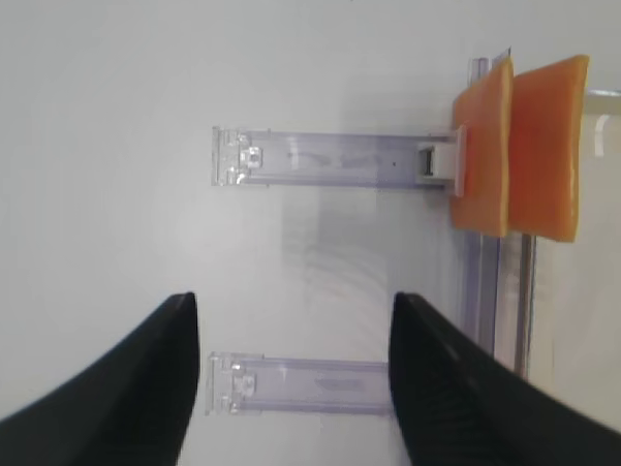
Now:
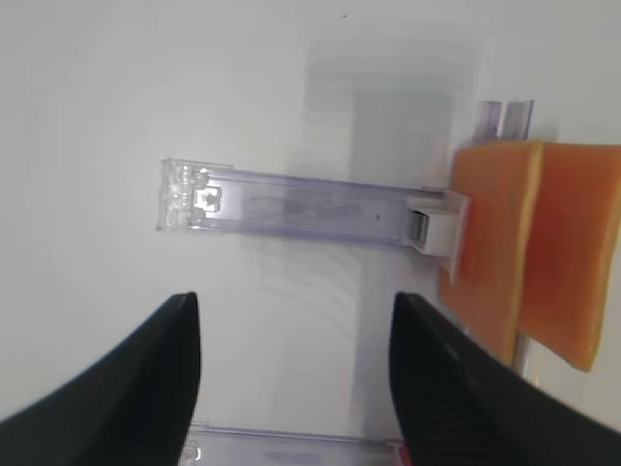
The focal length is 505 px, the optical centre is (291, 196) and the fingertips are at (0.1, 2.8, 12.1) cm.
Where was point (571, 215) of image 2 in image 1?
[544, 123]
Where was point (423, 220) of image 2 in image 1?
[430, 155]
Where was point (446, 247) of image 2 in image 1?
[451, 170]
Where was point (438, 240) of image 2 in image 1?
[443, 166]
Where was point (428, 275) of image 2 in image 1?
[442, 208]
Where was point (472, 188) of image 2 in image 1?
[466, 118]
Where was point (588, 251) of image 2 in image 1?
[559, 147]
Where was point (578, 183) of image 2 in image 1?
[545, 96]
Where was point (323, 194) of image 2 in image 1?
[347, 148]
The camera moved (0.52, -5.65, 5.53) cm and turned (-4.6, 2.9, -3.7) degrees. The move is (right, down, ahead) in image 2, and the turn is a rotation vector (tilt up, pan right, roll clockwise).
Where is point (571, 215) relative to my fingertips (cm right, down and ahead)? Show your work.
Match in image 1: (544, 123)
Lens distortion: small
Corrected for the turn = (544, 123) rotated by (4.6, -2.9, 3.7) degrees = (521, 99)
Shift in y = 99 - 215 = -116 px
Pixels from centre = 99 - 196 = -97 px
Depth = (focal length · move down - pixels from centre · move ahead) / shift = (505 · (-5.65) - (-97) · 5.53) / (-116) = (-2853.25 - (-536.41)) / (-116) = -2316.84 / (-116) = 20.0 cm
Right of the camera = (x - centre x) · depth / focal length = (571 - 291) · 20.0 / 505 = 11.1 cm
Down from the camera = (y - centre y) · depth / focal length = (215 - 196) · 20.0 / 505 = 0.8 cm
From the fingertips = (right, down, depth) - fingertips = (11.1, 0.8, 20.0) - (0.1, 2.8, 12.1) = (11.0, -2.0, 7.9) cm
Between the fingers? no
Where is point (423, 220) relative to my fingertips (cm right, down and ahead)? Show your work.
Match in image 1: (430, 155)
Lens distortion: small
Corrected for the turn = (430, 155) rotated by (4.6, -2.9, 3.7) degrees = (408, 123)
Shift in y = 123 - 220 = -97 px
Pixels from centre = 123 - 196 = -73 px
Depth = (focal length · move down - pixels from centre · move ahead) / shift = (505 · (-5.65) - (-73) · 5.53) / (-97) = (-2853.25 - (-403.69)) / (-97) = -2449.56 / (-97) = 25.3 cm
Right of the camera = (x - centre x) · depth / focal length = (423 - 291) · 25.3 / 505 = 6.6 cm
Down from the camera = (y - centre y) · depth / focal length = (220 - 196) · 25.3 / 505 = 1.2 cm
From the fingertips = (right, down, depth) - fingertips = (6.6, 1.2, 25.3) - (0.1, 2.8, 12.1) = (6.5, -1.6, 13.2) cm
Between the fingers? no
